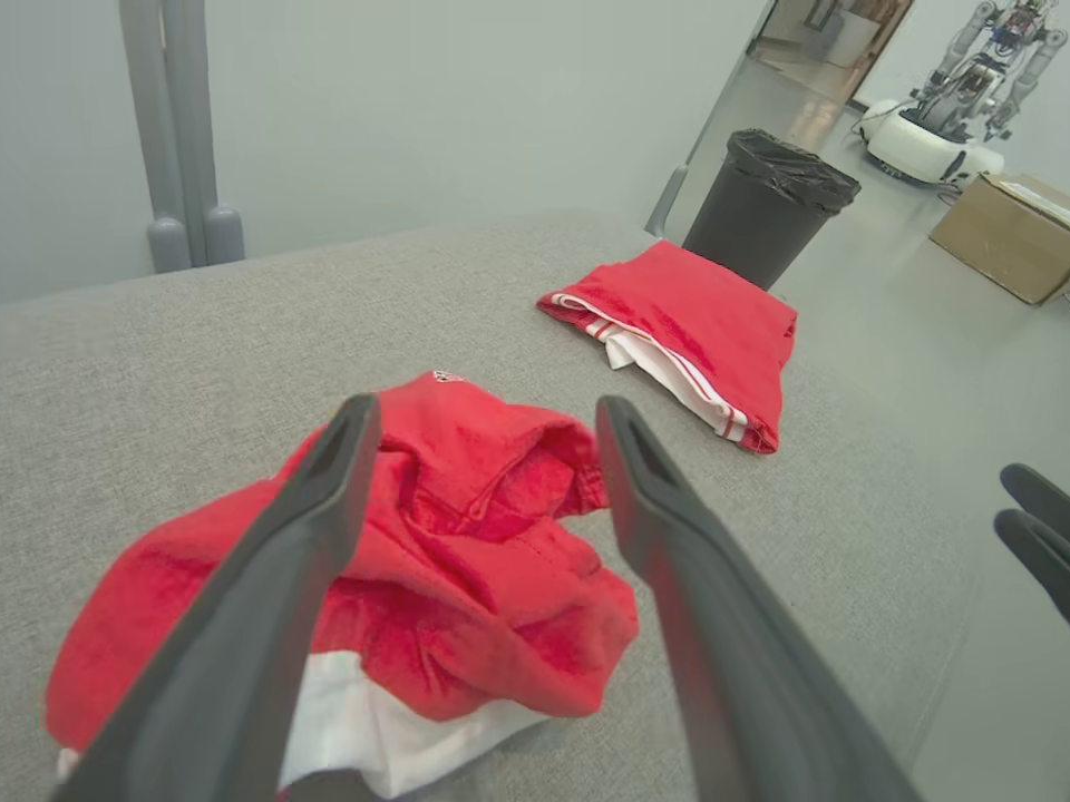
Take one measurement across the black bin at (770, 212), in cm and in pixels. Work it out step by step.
Actual size ~ 24.2 cm
Edges: (712, 182), (815, 235)
Size in the image = sqrt((815 - 712)**2 + (235 - 182)**2) = 116 px
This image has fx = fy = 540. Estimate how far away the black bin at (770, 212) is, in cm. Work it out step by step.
Distance = focal length * actual size / size in the image = 540 * 24.2 / 116 = 112.7 cm
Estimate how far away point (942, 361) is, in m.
1.423
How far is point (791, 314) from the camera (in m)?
0.493
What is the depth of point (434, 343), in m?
0.363
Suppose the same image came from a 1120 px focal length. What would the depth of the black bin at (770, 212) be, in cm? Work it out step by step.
Distance = focal length * actual size / size in the image = 1120 * 24.2 / 116 = 233.7 cm
